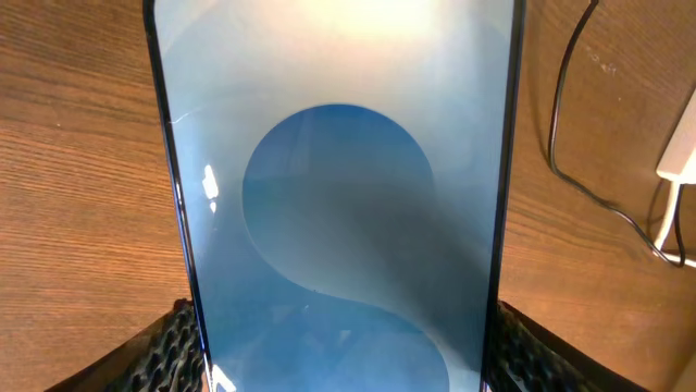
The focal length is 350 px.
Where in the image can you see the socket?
[682,152]

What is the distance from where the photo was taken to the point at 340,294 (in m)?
0.09

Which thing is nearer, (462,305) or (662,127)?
(462,305)

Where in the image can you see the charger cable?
(554, 139)

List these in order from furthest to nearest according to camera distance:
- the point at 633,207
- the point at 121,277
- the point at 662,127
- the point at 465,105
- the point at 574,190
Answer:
the point at 633,207 → the point at 662,127 → the point at 574,190 → the point at 121,277 → the point at 465,105

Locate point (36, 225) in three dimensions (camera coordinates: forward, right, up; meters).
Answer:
(0.181, -0.161, -0.015)

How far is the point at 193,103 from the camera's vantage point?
75 millimetres

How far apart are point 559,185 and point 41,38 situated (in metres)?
0.40

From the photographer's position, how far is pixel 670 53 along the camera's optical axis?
356 millimetres

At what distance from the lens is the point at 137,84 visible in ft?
0.59

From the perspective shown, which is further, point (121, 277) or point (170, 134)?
point (121, 277)

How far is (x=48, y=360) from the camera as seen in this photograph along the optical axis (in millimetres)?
203

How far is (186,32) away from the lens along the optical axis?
0.07 metres

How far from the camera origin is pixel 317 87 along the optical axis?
0.243 feet

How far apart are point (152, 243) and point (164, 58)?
0.17m

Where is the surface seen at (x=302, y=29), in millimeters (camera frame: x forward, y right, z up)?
(71, -9, 34)

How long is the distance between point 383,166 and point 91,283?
204 mm

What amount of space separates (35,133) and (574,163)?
0.41 m

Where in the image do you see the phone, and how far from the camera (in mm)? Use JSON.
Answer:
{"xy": [338, 196], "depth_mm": 80}

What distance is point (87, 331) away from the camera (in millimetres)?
207
